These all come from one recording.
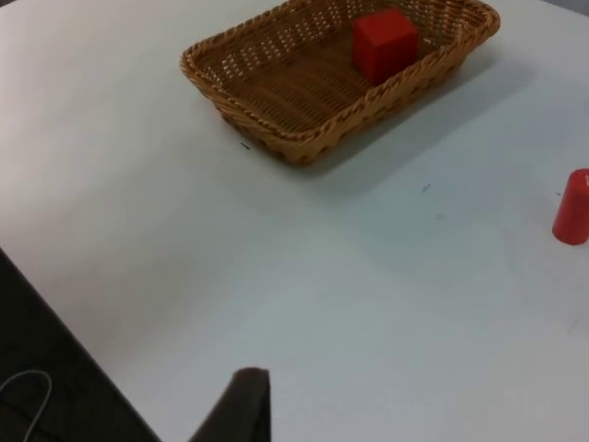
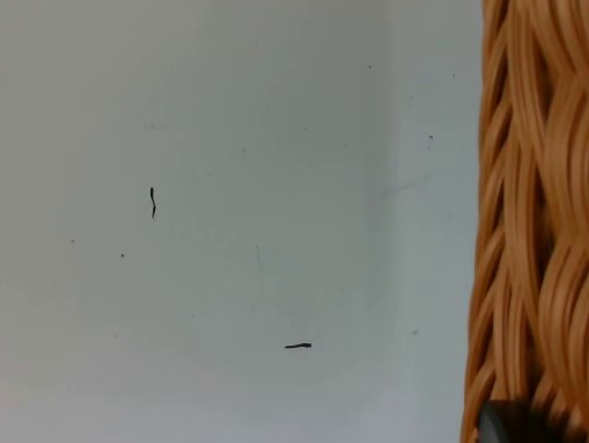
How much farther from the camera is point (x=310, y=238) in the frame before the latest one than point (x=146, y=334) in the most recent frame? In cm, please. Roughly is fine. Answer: 21 cm
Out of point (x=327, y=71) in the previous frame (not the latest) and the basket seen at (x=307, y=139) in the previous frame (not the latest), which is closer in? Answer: the basket seen at (x=307, y=139) in the previous frame (not the latest)
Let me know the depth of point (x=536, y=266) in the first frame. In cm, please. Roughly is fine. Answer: 49 cm
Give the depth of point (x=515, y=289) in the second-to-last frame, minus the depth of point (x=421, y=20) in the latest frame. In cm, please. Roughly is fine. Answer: 11 cm
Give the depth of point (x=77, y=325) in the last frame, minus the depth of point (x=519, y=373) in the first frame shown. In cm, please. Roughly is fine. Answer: -12 cm
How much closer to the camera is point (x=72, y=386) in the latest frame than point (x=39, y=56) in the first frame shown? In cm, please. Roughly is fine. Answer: 46 cm
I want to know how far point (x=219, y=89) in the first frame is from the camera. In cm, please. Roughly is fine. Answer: 57 cm
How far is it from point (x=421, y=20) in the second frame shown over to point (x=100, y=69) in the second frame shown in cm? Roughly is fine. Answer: 16 cm
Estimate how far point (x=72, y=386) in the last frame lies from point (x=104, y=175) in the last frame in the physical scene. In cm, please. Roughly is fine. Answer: 9 cm
